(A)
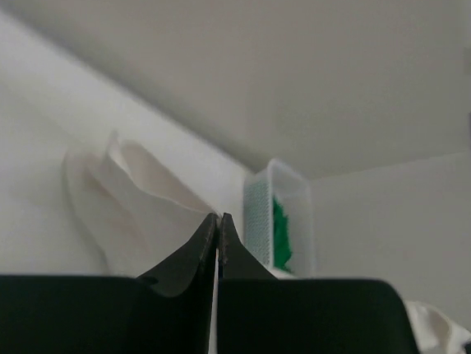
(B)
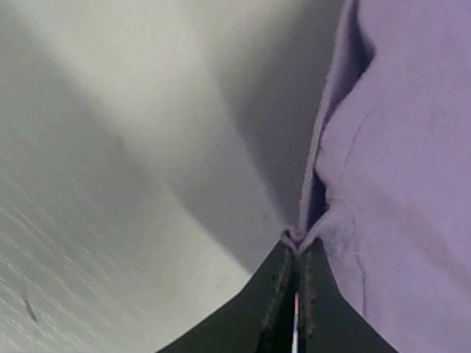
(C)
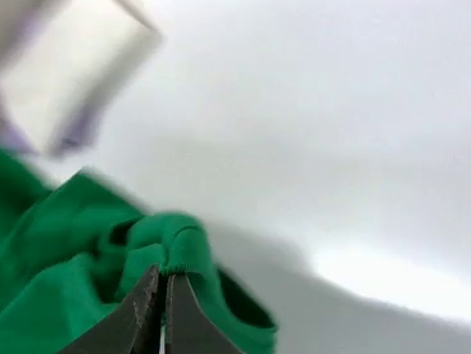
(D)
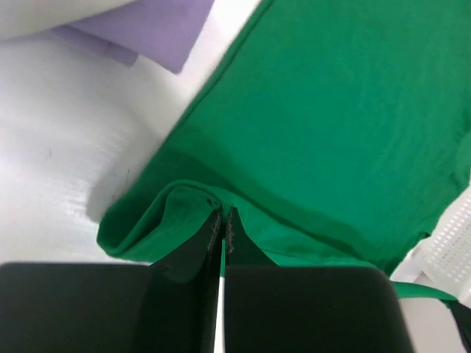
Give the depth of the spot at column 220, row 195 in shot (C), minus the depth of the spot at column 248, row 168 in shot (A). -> -413 mm
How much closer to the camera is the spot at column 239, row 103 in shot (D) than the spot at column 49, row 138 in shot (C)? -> 561 mm
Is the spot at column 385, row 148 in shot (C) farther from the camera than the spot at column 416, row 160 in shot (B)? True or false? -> True
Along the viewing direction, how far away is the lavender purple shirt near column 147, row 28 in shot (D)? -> Roughly 115 mm
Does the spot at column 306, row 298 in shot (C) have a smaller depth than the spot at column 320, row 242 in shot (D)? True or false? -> False
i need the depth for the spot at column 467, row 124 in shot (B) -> Roughly 249 mm
